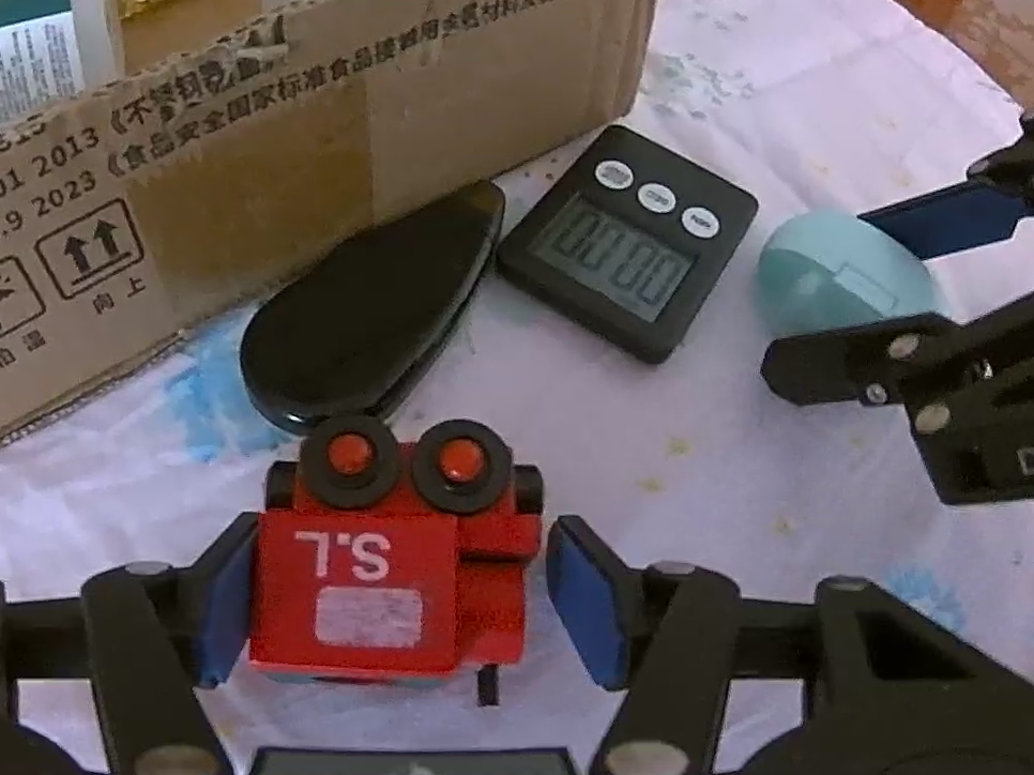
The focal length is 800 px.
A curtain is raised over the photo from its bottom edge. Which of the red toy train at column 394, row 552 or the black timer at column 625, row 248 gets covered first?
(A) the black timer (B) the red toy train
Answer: B
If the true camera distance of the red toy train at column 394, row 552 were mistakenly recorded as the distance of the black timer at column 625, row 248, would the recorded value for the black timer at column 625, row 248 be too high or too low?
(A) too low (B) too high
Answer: A
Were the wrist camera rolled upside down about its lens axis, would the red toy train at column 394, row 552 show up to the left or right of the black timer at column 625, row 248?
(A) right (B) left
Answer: A
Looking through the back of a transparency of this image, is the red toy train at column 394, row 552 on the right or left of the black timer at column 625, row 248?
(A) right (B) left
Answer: A
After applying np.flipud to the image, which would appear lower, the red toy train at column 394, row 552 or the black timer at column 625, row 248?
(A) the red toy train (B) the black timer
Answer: B
